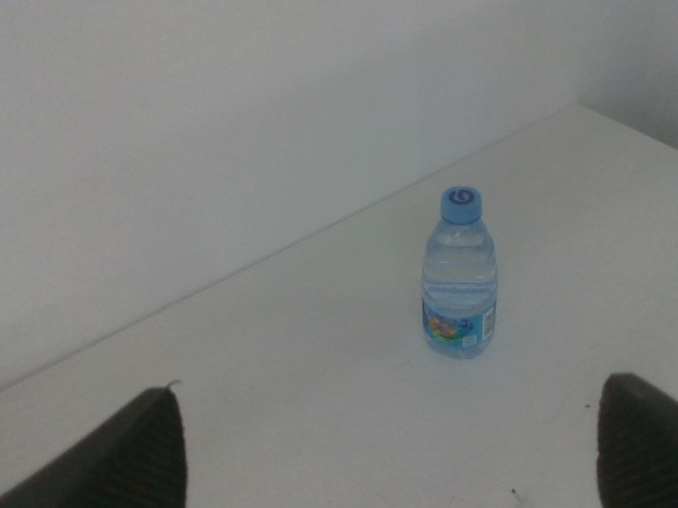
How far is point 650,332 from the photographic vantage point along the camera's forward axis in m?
0.593

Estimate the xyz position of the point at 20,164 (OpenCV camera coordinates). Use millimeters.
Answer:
(-245, -69, 544)

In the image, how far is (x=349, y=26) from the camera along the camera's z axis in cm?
64.0

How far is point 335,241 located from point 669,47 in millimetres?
556

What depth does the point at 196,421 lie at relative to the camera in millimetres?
590

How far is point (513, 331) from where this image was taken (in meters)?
0.616

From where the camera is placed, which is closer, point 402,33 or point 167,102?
point 167,102

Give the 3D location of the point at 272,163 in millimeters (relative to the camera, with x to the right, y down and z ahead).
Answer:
(-65, -90, 676)

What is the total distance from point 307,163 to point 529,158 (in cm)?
28.7

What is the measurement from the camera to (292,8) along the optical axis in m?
0.598

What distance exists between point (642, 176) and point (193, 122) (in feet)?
1.637

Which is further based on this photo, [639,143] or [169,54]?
[639,143]

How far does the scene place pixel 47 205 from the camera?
57.5cm

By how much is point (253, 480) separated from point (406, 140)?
1.327ft

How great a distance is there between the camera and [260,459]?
553 millimetres

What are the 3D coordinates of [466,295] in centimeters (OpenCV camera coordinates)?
(10.1, 3.3, 53.3)

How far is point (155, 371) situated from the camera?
2.098ft

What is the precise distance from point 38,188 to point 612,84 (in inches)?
29.11

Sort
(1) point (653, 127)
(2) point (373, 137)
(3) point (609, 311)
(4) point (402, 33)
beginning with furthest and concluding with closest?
(1) point (653, 127), (2) point (373, 137), (4) point (402, 33), (3) point (609, 311)

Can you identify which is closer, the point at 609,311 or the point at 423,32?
the point at 609,311

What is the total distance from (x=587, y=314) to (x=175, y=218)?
394mm

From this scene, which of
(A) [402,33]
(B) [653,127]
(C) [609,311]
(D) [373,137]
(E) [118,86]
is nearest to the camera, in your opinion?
(E) [118,86]

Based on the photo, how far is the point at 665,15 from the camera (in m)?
0.901
